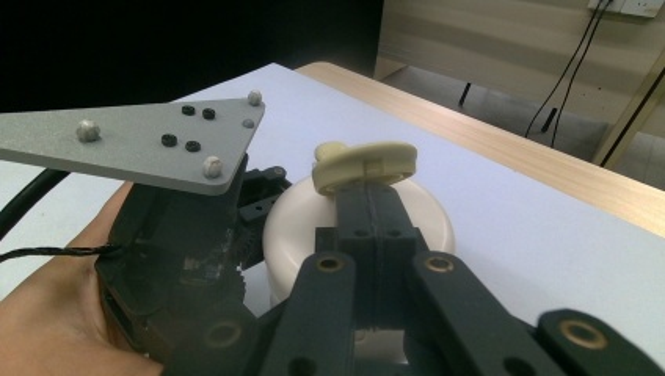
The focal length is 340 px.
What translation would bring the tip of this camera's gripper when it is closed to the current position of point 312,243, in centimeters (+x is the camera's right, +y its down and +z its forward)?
(-1.6, 1.5, 1.6)

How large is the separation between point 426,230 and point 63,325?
14.1 cm

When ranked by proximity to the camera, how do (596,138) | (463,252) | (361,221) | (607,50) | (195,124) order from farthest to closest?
(596,138) → (607,50) → (463,252) → (195,124) → (361,221)

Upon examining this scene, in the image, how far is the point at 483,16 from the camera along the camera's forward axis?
4.198 ft

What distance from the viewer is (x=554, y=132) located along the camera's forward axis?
157.5 cm

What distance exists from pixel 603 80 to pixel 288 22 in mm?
1080

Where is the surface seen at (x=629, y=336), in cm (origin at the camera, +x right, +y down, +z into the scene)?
(19.0, 9.5, 21.6)

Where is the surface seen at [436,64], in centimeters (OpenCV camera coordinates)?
(46.2, -54.0, 149.7)

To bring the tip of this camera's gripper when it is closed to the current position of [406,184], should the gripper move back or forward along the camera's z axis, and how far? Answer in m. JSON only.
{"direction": "forward", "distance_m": 0.036}

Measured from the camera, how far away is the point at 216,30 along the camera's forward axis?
838 mm

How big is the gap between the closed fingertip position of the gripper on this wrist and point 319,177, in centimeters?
1.6

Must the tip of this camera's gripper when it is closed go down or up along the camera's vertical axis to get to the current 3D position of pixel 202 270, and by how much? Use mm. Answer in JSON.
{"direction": "down", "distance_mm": 24}

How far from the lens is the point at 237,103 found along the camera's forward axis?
0.134 meters

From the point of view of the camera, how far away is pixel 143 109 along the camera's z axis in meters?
0.112

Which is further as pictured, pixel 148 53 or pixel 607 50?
pixel 607 50

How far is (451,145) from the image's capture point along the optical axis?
0.374 meters

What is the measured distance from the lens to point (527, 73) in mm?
1290

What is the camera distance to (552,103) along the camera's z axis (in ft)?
4.252

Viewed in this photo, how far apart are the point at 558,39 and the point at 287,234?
1424mm

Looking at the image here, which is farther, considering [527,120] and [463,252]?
[527,120]

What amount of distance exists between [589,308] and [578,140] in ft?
5.372

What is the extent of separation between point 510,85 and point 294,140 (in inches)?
50.26

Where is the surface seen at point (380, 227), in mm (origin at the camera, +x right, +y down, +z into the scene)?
(12, 10, 82)

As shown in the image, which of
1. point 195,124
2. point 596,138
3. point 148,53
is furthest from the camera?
point 596,138

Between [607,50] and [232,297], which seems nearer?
[232,297]

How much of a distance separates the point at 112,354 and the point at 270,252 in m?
0.066

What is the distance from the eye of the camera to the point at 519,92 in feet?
4.418
